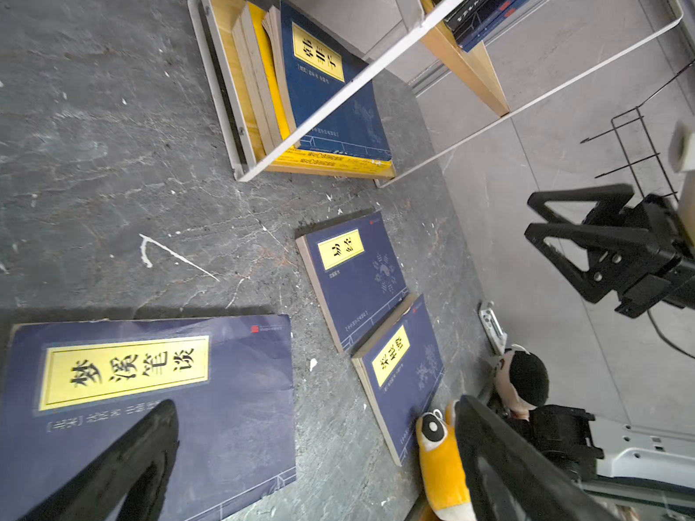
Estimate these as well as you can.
1. Is a leftward move in the image the correct choice for getting from the yellow cover label at (95,371) to the navy book at (397,361)?
no
2. If the camera faces along -z, as in OpenGL, which would have the larger z coordinate, the navy book at (397,361) or the yellow cover label at (95,371)?
the yellow cover label
3. Relative to the navy book at (397,361), does the gripper go away from or toward it when sliding slightly left in the camera's view?
away from
4. For someone being photographed and looking back at this camera, is the yellow cover label at (95,371) on their left or right?
right
